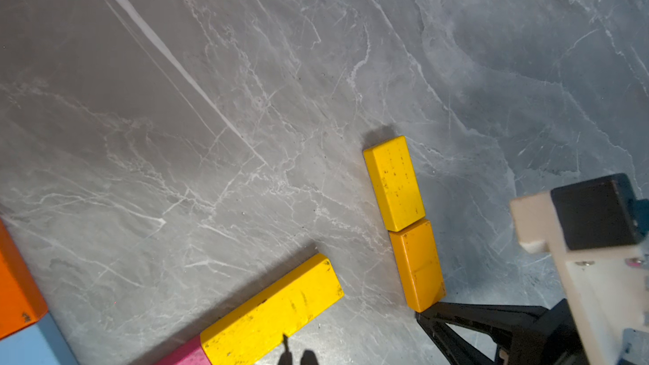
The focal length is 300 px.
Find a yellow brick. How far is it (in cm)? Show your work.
Location: (284, 307)
Opposite edges: (210, 360), (335, 275)
Size in the image = √((335 - 210)² + (360 - 275)²) = 151 px
Real size ≈ 9.0 cm
Distance from the camera = focal length · real size / size in the image = 300 · 9.0 / 151 = 17.9 cm
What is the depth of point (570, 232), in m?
0.15
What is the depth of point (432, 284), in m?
0.23
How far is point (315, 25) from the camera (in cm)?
20.1
